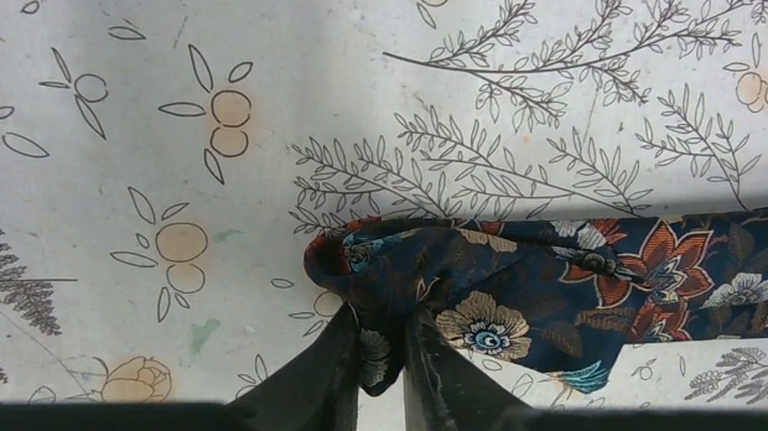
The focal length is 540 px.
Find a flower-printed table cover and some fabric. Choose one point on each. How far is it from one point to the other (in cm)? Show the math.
Flower-printed table cover: pixel (146, 108), depth ≈ 12.7 cm
Fabric: pixel (544, 292), depth ≈ 15.1 cm
Difference in the image plane ≈ 11.2 cm
Depth difference = 15.1 - 12.7 = 2.4 cm
Total distance = √(difference in the image plane² + depth difference²) = √(11.2² + 2.4²) = 11.5 cm
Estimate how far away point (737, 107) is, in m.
0.160
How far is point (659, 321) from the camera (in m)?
0.165
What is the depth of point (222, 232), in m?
0.140
